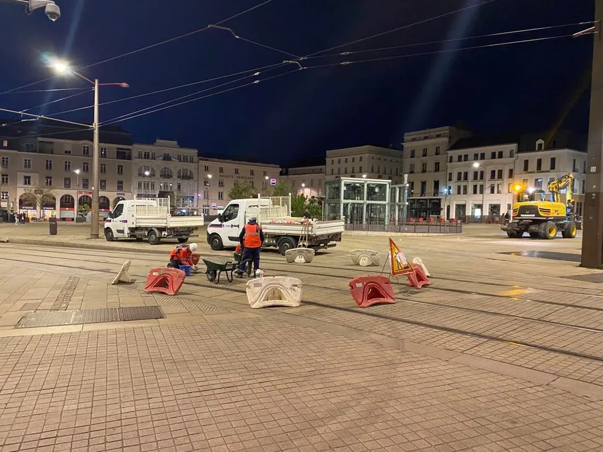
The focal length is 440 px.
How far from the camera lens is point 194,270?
42.0ft

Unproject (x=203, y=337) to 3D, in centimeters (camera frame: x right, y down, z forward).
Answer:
(-143, 162, 646)

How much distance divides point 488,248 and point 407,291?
14.8 meters

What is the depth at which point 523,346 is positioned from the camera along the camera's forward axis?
20.5 ft

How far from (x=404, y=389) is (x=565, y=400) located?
1604 millimetres

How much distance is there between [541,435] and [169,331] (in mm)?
5022

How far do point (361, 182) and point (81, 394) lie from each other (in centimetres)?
3452

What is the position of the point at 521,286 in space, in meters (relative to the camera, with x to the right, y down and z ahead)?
(5.49, 1.52, 11.07)

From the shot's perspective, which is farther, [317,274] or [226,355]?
[317,274]

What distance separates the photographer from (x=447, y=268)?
47.9 feet

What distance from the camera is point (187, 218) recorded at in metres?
23.4

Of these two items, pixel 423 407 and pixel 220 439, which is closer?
pixel 220 439

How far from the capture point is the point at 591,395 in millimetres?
4637

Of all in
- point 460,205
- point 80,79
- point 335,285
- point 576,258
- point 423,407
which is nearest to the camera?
point 423,407

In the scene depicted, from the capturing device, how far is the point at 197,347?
6.00 metres

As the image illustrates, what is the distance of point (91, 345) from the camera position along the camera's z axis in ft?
19.6

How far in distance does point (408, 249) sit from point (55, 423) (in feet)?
64.0

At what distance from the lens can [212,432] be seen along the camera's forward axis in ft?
12.2

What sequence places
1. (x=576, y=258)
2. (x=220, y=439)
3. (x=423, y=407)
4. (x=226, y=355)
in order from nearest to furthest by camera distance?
1. (x=220, y=439)
2. (x=423, y=407)
3. (x=226, y=355)
4. (x=576, y=258)

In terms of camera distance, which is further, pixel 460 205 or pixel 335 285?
pixel 460 205

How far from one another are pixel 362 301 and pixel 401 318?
1.07m

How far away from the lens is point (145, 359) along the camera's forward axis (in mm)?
5457

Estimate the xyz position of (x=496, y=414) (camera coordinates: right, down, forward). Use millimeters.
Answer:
(1829, 1765, 4156)
